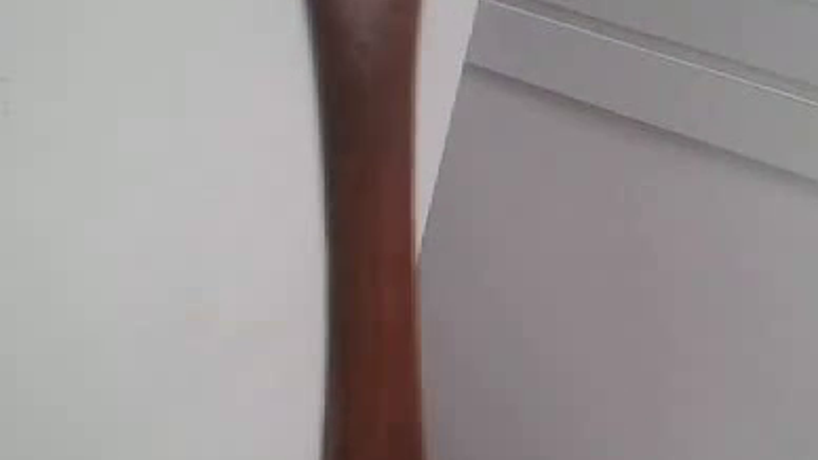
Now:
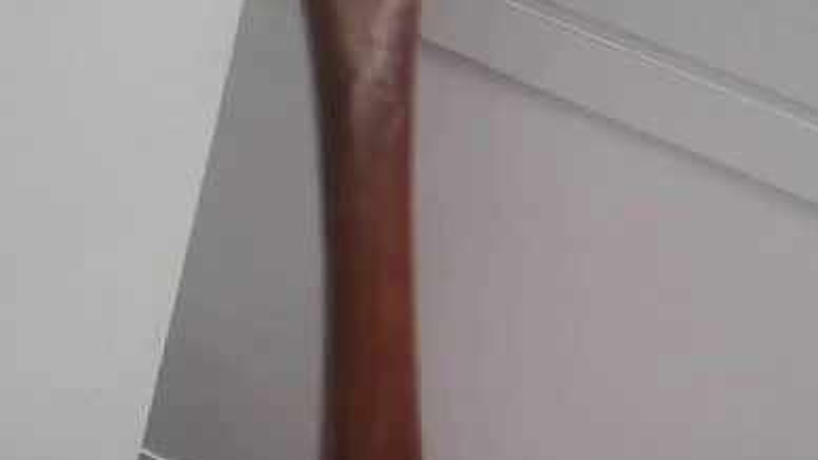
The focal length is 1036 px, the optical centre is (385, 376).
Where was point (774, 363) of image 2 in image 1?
out of view
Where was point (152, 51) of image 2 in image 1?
hidden
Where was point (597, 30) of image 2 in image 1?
out of view
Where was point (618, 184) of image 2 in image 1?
out of view
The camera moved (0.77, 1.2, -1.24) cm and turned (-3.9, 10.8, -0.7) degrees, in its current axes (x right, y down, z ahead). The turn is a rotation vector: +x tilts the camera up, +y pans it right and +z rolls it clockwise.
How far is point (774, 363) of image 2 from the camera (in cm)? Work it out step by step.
In image 1: out of view, so can't triangulate
Depth by eye: about 87.4 cm
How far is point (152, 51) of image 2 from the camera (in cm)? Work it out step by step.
In image 1: hidden, so can't triangulate
Depth by eye: about 41.8 cm
